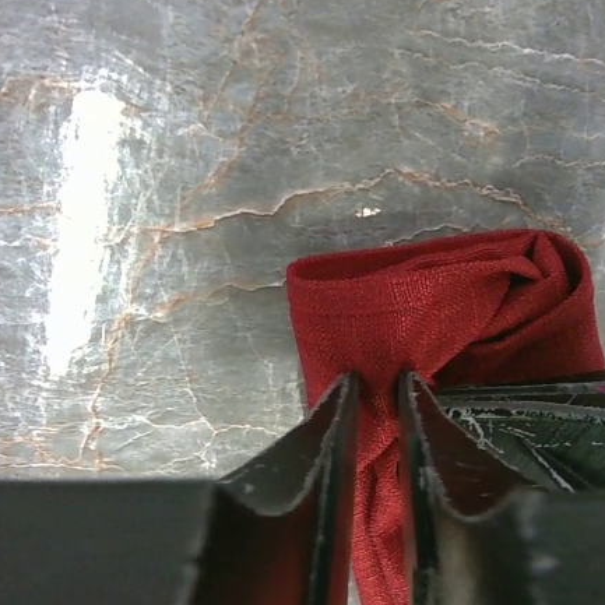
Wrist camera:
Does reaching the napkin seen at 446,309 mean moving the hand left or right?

right

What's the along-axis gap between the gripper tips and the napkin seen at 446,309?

1.0 cm

